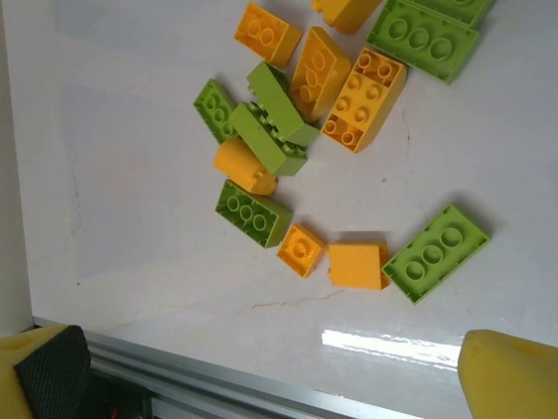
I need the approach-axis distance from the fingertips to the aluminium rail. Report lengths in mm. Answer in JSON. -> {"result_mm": 182}
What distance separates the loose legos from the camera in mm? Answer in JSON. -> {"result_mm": 281}
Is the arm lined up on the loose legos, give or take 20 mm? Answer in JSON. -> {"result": false}
